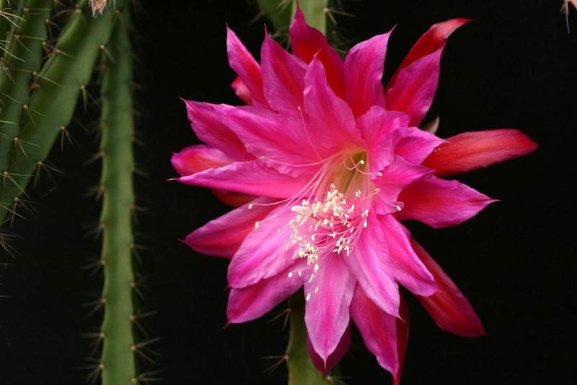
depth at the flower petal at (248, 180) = 26 cm
